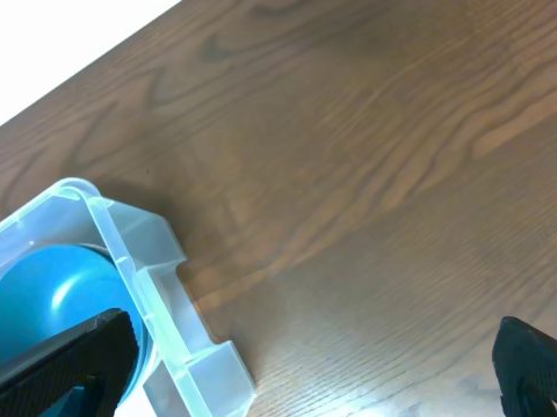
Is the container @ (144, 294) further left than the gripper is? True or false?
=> True.
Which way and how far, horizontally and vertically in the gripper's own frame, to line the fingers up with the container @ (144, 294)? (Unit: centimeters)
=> You'd move 13.6 centimeters left and 12.2 centimeters down.
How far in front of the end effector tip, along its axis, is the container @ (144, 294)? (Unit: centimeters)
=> Around 17.7 centimeters forward.
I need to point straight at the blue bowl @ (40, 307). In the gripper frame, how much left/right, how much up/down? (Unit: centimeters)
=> Shift 27.8 centimeters left and 18.2 centimeters down.
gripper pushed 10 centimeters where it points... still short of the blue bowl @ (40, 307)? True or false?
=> True.
